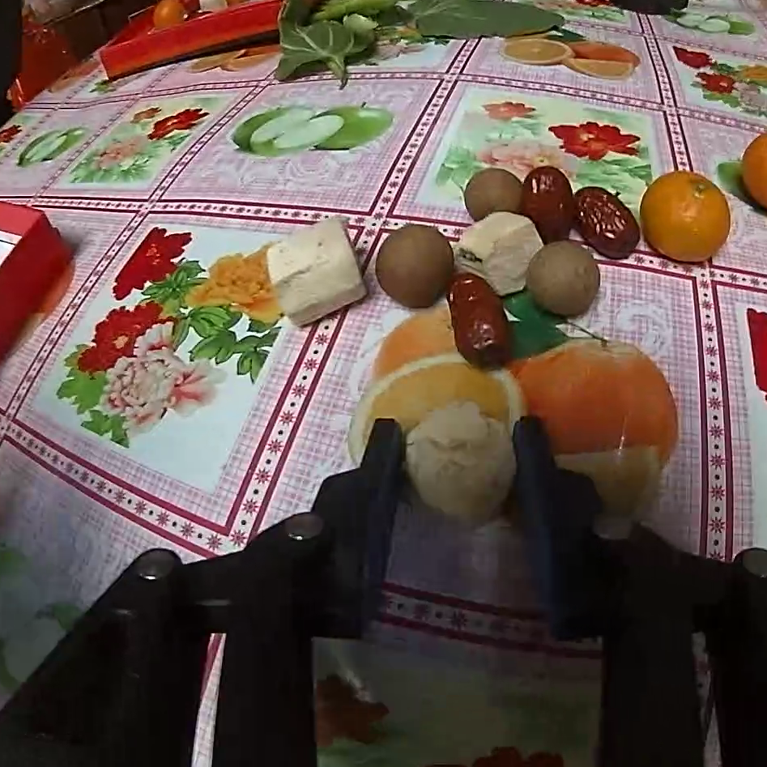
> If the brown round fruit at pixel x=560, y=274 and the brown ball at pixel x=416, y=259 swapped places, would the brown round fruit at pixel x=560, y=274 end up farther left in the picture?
Yes.
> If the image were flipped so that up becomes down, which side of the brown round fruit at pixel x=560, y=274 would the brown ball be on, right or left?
Left.
